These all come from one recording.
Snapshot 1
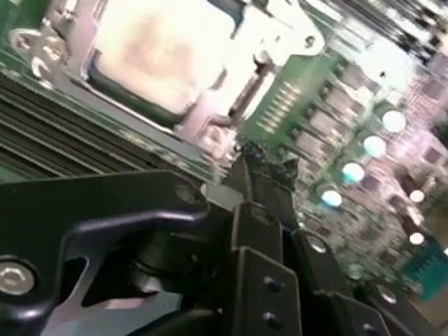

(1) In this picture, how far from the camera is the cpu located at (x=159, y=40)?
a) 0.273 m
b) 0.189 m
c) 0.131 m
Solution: b)
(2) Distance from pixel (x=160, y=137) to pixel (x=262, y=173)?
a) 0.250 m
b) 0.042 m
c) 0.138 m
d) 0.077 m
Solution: d)
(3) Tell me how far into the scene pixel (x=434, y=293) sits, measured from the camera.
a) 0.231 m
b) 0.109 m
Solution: a)
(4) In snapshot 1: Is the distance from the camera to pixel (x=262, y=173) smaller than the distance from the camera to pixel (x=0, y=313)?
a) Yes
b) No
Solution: b)
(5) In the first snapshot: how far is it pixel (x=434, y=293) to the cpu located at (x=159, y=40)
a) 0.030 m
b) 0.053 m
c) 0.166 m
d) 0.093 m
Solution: c)
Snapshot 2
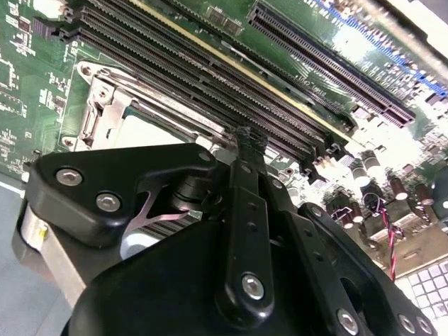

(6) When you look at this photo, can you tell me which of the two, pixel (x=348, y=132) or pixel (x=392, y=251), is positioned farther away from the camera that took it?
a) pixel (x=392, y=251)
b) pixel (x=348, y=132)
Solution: a)
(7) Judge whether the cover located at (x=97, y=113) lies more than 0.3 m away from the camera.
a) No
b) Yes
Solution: a)
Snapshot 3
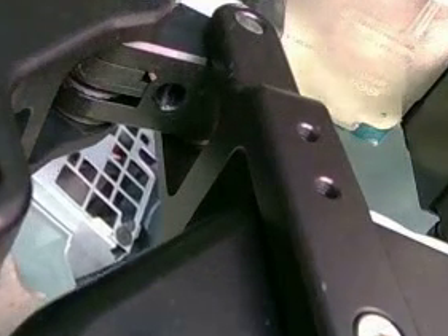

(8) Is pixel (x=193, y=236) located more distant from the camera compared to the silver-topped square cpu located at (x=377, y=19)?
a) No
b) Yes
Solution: a)
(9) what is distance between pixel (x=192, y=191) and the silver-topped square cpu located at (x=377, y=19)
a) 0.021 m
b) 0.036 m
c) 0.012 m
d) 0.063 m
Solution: d)
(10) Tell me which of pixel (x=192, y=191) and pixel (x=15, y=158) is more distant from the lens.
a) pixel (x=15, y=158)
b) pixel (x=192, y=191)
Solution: b)
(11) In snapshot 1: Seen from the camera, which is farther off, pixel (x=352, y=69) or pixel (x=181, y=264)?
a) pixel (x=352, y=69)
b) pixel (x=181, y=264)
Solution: a)
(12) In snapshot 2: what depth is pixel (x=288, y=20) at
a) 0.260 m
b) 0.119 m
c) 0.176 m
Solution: b)
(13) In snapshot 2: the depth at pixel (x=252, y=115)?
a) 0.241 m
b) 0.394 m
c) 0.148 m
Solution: c)
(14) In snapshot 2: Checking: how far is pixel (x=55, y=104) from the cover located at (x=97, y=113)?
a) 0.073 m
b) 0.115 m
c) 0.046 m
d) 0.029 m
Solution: d)
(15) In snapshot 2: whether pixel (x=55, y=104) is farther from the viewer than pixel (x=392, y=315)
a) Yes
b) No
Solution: a)
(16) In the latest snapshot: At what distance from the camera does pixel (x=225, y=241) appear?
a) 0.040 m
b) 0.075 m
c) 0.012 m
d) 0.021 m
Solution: b)
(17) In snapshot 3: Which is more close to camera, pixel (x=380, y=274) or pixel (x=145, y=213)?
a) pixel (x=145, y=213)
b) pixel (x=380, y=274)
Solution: b)
